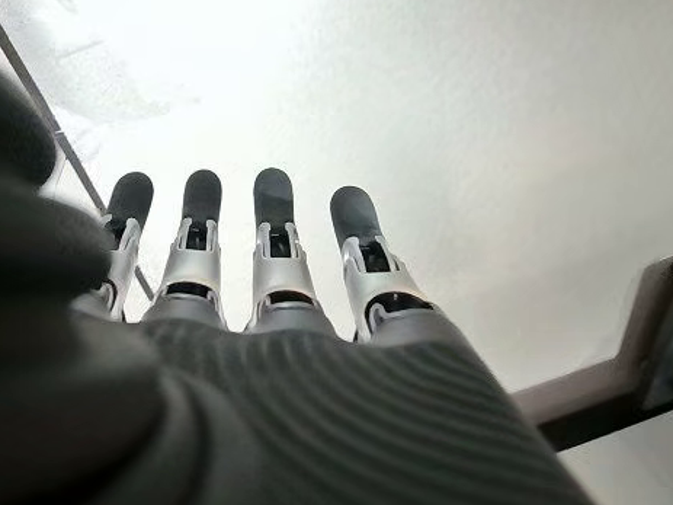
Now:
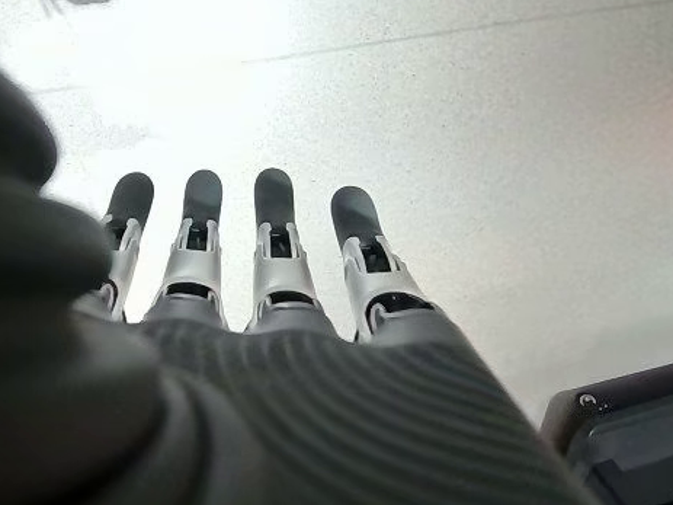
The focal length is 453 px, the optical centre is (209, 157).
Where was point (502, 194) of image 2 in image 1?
[573, 62]
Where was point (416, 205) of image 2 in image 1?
[479, 92]
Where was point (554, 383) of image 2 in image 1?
[645, 249]
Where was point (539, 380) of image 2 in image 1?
[629, 248]
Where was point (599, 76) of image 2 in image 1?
out of view
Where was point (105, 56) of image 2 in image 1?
out of view
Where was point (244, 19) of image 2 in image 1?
out of view
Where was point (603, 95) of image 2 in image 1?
out of view
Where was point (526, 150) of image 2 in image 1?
[597, 9]
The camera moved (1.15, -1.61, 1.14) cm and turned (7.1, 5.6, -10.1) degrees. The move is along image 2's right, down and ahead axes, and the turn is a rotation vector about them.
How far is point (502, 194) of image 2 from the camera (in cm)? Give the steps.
Match in image 1: (573, 62)
Lens distortion: too large to triangulate
Depth ≈ 67.7 cm
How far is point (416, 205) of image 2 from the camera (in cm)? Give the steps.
Match in image 1: (479, 92)
Lens distortion: too large to triangulate
Depth ≈ 66.3 cm
